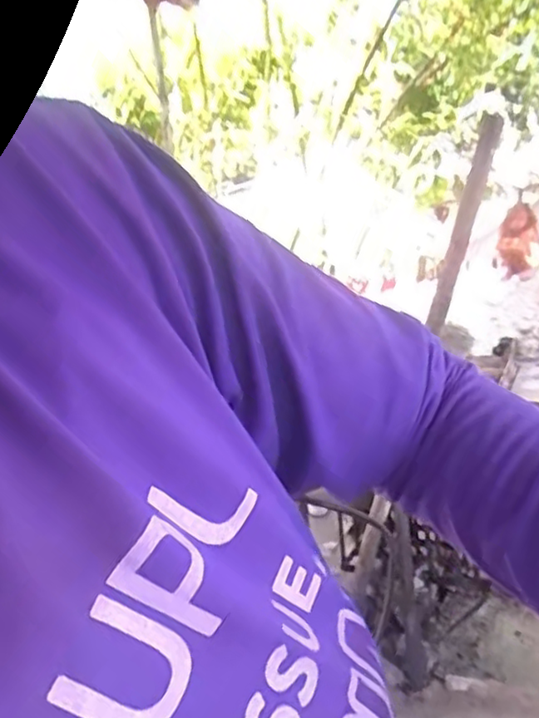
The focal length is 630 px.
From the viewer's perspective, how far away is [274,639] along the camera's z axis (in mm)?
203

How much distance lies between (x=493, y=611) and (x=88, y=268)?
218.8cm

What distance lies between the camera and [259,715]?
7.59 inches

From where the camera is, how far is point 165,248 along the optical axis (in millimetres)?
226

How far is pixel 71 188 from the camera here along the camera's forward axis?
206mm

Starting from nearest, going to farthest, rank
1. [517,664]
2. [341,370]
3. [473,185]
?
[341,370] → [473,185] → [517,664]

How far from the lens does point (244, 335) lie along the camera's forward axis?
0.248 metres

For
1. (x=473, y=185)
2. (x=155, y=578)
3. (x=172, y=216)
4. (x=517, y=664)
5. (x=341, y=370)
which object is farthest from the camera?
(x=517, y=664)

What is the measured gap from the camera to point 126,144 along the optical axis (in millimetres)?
229

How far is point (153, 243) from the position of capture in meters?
0.222

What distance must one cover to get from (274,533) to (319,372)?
7.3 centimetres

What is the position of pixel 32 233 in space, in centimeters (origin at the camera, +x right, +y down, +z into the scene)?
(-7.4, -3.9, 19.7)

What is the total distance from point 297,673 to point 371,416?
0.391 ft

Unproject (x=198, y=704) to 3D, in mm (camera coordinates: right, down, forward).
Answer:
(-20, 99, 184)

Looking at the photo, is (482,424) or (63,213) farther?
(482,424)

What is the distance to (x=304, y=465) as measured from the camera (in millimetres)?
279

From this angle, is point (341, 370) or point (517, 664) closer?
point (341, 370)

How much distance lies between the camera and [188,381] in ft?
0.738

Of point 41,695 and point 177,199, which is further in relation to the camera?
point 177,199

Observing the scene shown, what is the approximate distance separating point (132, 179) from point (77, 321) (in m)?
0.060

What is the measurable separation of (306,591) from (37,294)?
0.139 m

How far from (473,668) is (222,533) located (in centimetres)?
194.8

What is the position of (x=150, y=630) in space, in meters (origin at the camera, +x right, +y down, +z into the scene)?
(-0.034, 0.078, 0.183)
